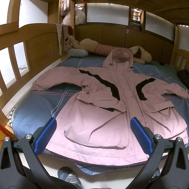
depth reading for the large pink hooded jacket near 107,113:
0.315 meters
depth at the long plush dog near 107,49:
1.083 meters
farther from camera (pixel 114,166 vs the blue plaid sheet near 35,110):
The blue plaid sheet near 35,110
